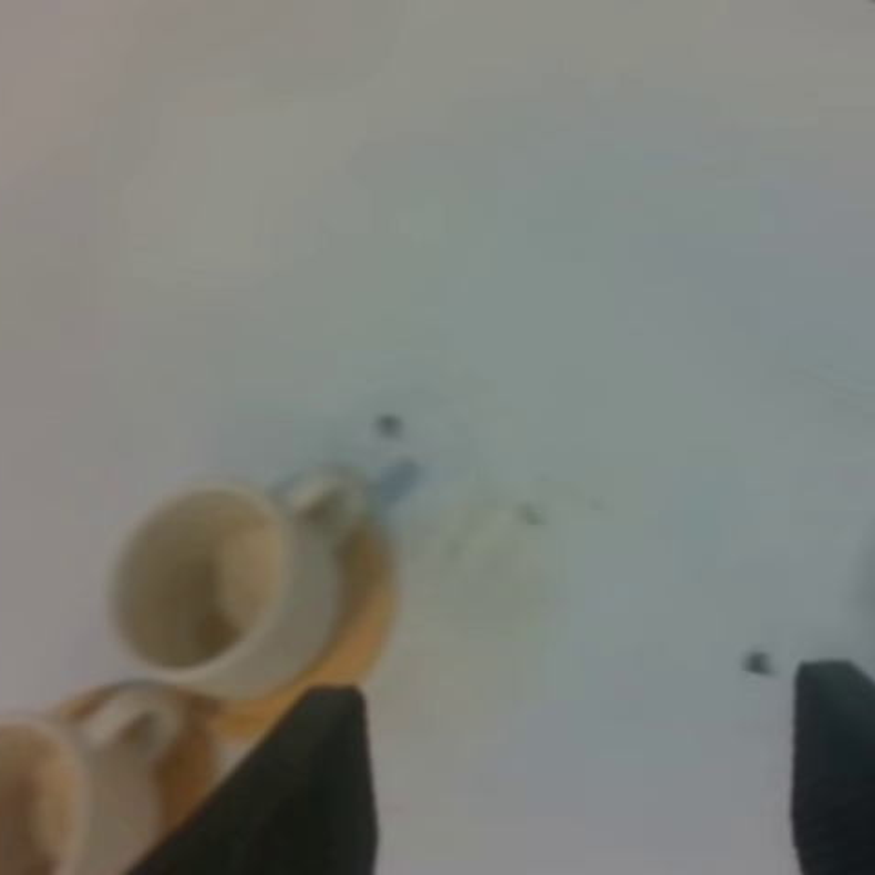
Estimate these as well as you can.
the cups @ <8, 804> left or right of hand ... left
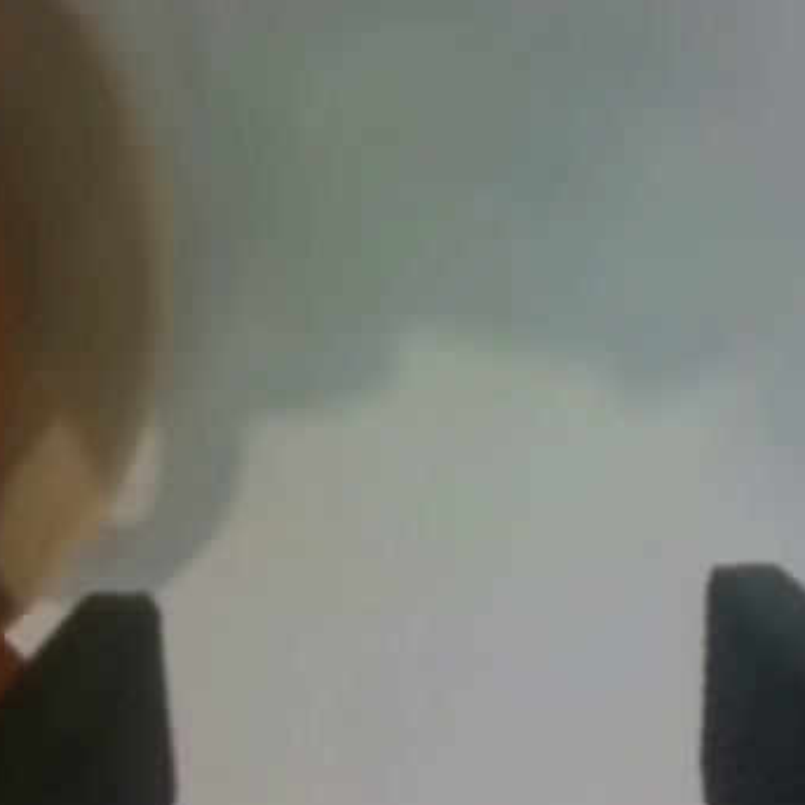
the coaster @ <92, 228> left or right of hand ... left
